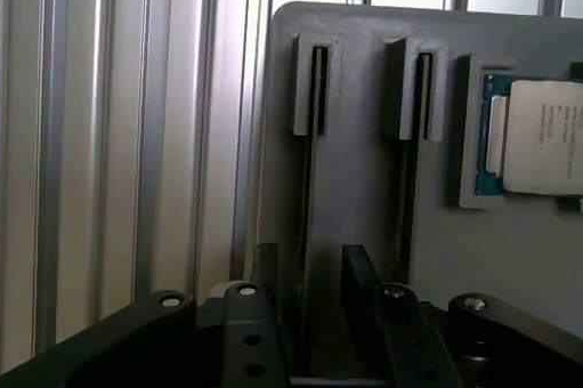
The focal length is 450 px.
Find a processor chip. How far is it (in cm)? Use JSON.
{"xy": [557, 118], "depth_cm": 16.4}
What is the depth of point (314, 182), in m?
0.17
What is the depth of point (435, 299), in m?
0.18
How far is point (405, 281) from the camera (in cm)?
17.1
